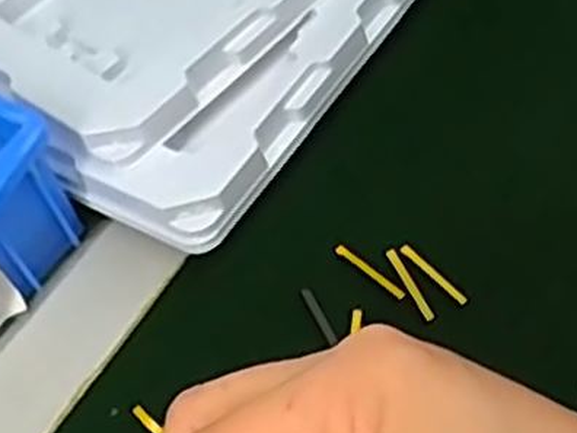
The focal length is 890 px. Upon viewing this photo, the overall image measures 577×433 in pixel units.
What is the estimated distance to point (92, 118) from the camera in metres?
0.35

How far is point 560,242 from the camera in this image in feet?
1.09

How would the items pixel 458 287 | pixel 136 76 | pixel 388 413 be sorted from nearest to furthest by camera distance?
pixel 388 413 → pixel 458 287 → pixel 136 76

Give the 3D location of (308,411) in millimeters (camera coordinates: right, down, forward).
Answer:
(4, 39, 178)

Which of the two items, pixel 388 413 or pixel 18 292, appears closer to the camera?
pixel 388 413

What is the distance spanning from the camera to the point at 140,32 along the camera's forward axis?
15.17 inches

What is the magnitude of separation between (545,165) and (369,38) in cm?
9.5

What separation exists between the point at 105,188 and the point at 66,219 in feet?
0.08

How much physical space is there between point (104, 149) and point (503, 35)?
0.583 feet

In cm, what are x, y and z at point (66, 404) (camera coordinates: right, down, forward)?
(-7.9, 6.8, 32.9)

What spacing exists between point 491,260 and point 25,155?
0.17m

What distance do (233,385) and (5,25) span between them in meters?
0.24

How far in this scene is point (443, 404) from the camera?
0.564 feet

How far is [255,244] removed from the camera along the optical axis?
0.35 m

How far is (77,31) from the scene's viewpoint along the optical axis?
398 mm

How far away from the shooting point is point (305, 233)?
1.152 feet

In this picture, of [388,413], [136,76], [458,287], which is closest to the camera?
[388,413]

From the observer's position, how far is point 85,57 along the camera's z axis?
14.91 inches

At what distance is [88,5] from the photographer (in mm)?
410

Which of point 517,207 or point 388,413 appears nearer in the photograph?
point 388,413

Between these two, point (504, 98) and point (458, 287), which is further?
point (504, 98)

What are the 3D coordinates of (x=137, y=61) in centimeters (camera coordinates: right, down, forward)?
(-5.8, -6.0, 37.0)

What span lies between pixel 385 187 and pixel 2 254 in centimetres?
14.4
